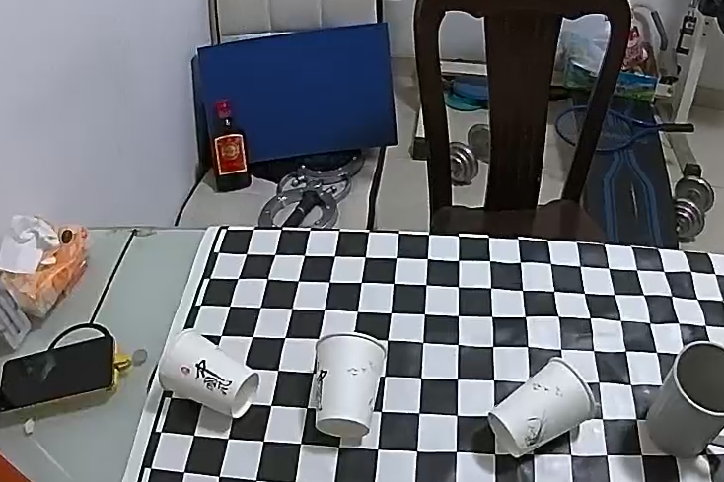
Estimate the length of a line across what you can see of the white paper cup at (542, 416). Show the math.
Actual span ≈ 5.9 cm
Edges: (519, 388), (559, 436)
Apparent span = √((559 − 519)² + (436 − 388)²) = 62 px
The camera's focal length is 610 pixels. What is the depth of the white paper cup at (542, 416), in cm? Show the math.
Depth = focal length × actual span / apparent span = 610 × 5.9 / 62 = 58.0 cm
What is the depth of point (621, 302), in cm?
68.9
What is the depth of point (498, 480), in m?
0.555
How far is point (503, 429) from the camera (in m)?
0.550
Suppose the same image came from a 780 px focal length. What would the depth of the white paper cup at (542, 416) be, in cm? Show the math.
Depth = focal length × actual span / apparent span = 780 × 5.9 / 62 = 74.2 cm
